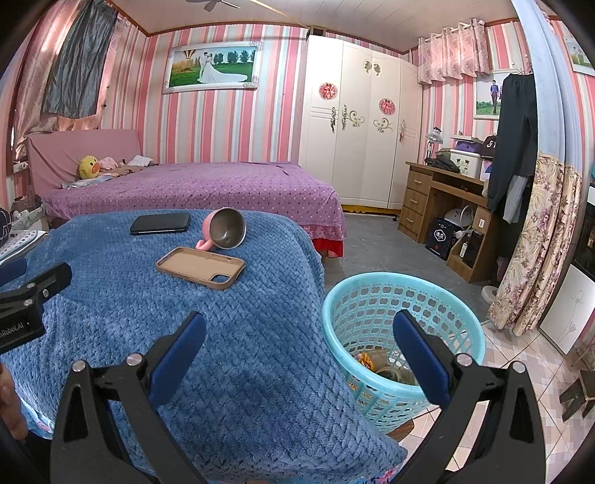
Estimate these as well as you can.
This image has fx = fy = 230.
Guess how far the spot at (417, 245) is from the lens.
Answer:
About 193.6 cm.
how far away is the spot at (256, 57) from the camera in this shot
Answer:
Close to 227.3 cm.
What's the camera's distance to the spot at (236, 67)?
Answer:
Around 229.4 cm.
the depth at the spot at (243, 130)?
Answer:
The spot at (243, 130) sits about 271.0 cm away.
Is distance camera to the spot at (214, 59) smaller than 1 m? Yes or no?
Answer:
No.
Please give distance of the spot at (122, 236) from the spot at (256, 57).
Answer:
About 310.0 cm.
